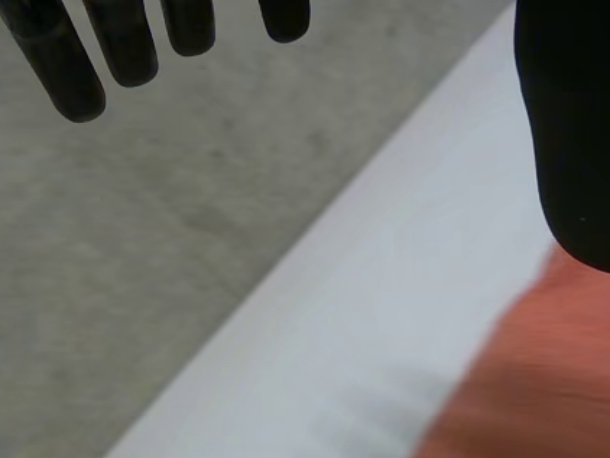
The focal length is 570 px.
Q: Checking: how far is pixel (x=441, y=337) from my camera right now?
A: 33.9 centimeters.
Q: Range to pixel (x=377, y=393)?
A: 34.2 centimeters.
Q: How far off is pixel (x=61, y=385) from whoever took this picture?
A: 62.1 centimeters.
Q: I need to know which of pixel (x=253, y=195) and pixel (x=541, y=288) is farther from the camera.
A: Pixel (x=253, y=195).
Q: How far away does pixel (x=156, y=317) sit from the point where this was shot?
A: 66.5 centimeters.
